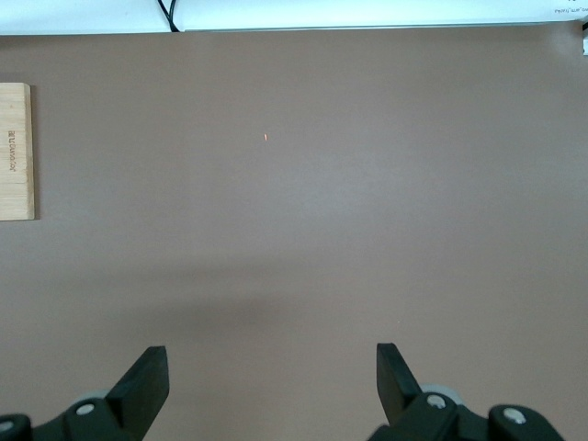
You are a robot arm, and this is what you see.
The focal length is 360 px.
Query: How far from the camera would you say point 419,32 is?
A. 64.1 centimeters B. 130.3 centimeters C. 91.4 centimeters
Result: A.
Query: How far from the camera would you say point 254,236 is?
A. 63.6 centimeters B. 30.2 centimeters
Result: A.
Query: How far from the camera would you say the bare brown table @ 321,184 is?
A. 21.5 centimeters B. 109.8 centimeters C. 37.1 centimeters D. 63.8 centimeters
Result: D.
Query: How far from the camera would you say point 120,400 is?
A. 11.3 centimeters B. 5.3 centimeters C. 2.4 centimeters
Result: A.
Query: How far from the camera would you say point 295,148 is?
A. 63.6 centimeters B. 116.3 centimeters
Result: A.
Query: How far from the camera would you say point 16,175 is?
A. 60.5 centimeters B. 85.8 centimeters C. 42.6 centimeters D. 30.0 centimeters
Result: A.
